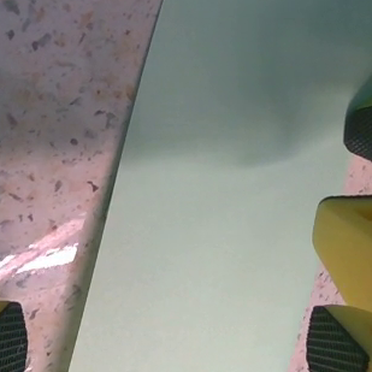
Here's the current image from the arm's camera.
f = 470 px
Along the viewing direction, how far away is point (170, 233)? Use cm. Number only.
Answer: 12.5
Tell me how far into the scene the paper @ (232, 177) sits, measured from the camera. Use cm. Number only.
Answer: 13.2
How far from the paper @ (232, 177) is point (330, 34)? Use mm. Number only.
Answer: 50
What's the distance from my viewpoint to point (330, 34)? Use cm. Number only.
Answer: 13.4
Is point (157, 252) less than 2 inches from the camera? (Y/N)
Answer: N
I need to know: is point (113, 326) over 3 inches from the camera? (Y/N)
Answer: Y
